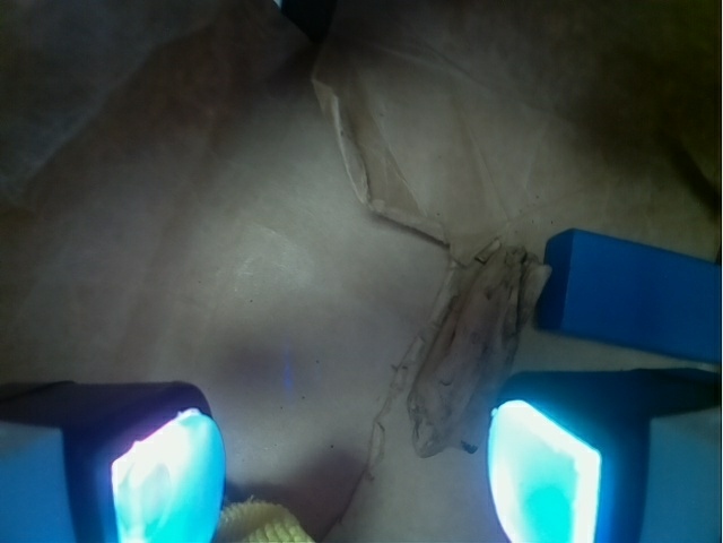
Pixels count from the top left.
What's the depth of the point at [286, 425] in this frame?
0.111 m

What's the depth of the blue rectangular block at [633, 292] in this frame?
0.099 m

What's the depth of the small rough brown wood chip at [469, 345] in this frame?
0.097 m

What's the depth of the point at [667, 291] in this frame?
0.098 m

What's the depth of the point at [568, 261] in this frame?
0.100 m

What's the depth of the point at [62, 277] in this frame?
0.086 m

